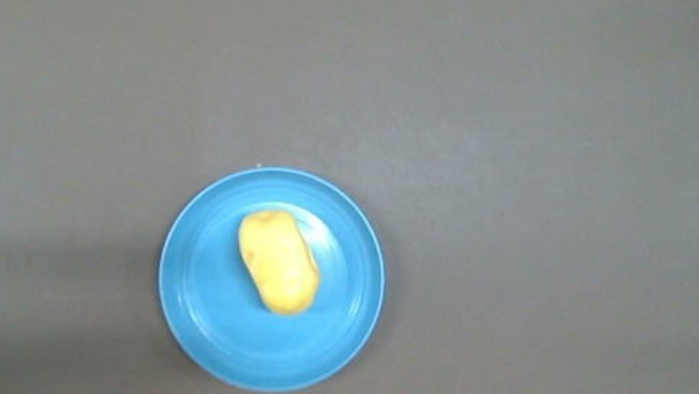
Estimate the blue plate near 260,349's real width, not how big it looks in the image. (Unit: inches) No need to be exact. 8 in
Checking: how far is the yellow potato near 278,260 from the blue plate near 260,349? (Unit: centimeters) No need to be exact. 9 cm
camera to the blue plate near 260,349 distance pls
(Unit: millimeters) 515 mm
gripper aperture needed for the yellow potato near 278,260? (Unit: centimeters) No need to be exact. 6 cm
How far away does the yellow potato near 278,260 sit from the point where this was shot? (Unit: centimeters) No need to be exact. 48 cm
